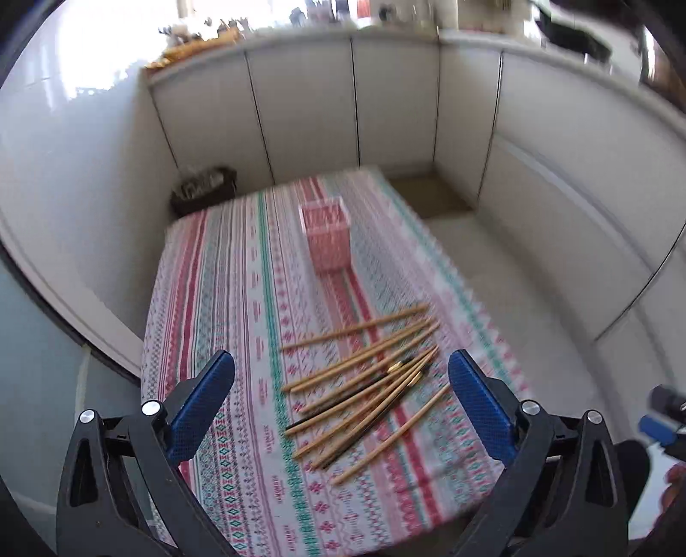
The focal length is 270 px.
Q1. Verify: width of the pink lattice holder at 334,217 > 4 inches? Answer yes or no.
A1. No

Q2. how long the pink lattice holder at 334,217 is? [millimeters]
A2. 122

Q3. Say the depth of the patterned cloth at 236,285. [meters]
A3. 0.470

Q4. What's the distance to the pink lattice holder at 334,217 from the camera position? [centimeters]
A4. 43.6

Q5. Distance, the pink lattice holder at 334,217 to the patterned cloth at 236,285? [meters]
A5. 0.220

